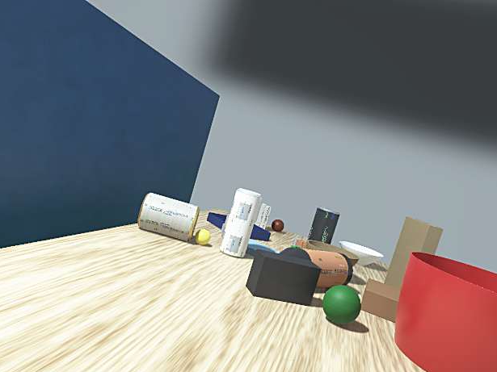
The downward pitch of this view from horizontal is 4°.
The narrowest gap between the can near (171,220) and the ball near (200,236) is 6 mm.
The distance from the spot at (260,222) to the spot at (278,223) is 63 mm.
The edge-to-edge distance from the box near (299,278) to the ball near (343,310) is 24 mm.
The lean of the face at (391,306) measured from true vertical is 0°.
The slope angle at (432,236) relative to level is 90°.
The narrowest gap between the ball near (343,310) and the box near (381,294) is 94 mm.
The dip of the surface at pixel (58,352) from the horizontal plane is 0°.
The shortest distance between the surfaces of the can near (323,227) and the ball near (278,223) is 105 mm.
